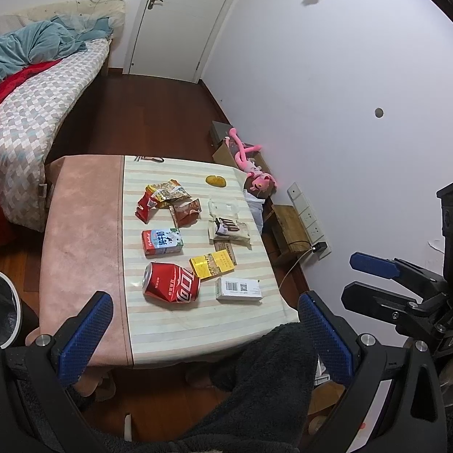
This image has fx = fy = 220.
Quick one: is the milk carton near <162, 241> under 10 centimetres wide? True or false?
True.

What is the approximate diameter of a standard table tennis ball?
A standard table tennis ball is approximately 40 millimetres in diameter.

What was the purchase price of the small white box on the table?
Cannot be determined from the photo.

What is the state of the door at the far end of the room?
The door is shut.

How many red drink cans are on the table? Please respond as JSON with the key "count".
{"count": 1}

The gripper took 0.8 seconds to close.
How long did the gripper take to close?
The gripper took 0.8 seconds to close.

